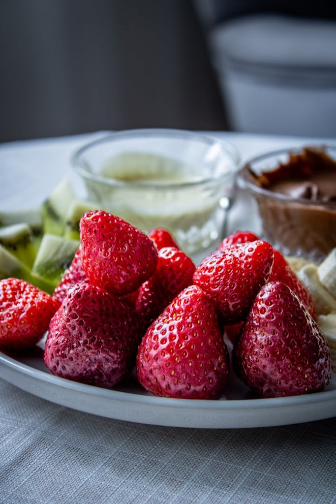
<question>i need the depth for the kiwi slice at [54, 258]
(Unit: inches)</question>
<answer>Somewhere near 15.2 in.</answer>
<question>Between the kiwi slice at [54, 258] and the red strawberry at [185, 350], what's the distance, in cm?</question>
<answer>Looks like 10.1 cm.</answer>
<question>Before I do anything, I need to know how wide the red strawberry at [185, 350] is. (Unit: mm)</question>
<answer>The red strawberry at [185, 350]: about 38 mm.</answer>
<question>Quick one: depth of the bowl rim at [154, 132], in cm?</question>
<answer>It's 53.7 cm away.</answer>
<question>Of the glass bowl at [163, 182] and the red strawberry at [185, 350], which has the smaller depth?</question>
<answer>The red strawberry is closest.</answer>
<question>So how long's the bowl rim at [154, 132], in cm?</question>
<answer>I'd say 9.3 cm.</answer>
